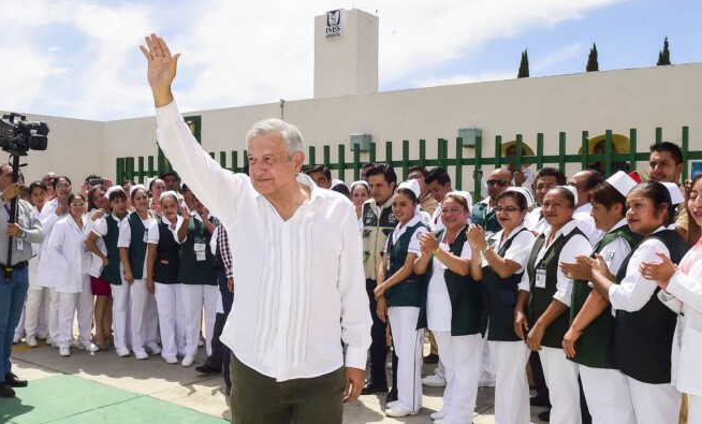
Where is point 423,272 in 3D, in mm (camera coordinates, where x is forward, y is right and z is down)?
(4662, 551, 456)

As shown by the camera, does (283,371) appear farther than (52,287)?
No

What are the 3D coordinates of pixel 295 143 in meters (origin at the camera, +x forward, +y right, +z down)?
(2.41, -0.22, -0.27)

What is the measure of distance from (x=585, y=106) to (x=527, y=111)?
1.09 m

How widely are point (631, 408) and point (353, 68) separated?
646 inches

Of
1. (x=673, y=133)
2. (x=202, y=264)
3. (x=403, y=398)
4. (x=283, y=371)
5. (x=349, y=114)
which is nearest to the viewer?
(x=283, y=371)

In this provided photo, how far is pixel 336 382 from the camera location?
8.27 feet

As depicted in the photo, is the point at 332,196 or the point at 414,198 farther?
the point at 414,198

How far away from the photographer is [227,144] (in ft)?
50.7

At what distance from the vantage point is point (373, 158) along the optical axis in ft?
25.9

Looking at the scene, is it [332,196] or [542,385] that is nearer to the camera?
[332,196]

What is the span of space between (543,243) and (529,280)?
0.26m

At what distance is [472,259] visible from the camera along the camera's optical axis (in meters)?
4.32

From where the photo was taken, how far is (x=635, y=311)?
3.17m

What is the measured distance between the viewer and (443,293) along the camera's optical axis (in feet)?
14.9

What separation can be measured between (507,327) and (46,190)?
20.0ft

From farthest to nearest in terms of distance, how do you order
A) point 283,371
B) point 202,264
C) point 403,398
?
1. point 202,264
2. point 403,398
3. point 283,371

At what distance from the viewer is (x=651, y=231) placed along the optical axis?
129 inches

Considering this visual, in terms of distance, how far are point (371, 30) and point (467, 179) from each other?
9.51 meters

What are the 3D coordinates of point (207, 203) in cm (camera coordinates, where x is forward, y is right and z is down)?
(243, -56, -3)

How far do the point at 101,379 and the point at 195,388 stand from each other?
97cm

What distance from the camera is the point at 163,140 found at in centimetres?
222

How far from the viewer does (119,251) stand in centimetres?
672
